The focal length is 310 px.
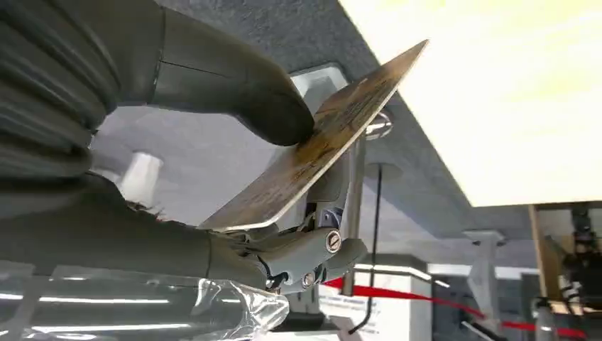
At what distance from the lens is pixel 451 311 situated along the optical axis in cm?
532.8

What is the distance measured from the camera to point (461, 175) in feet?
1.39

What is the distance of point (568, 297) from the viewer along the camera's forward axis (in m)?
1.50

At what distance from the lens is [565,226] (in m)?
2.34

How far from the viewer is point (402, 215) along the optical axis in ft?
10.27

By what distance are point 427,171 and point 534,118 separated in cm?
197.5

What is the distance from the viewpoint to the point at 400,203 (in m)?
2.83

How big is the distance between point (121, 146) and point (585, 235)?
3113 millimetres

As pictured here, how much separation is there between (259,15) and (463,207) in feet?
7.81

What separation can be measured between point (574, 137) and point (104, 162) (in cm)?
340.5

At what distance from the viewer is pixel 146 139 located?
7.694 feet

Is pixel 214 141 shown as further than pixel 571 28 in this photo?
Yes

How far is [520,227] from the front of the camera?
3009 mm

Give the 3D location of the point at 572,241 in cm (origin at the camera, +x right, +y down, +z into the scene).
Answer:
(141.2, 35.7, 158.4)

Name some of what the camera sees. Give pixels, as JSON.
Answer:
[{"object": "card", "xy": [319, 143]}]

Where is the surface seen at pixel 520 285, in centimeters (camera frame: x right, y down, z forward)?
(331.8, 171.1, 461.8)

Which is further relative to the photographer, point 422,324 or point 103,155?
point 422,324

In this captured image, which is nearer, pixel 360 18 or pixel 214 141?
pixel 360 18
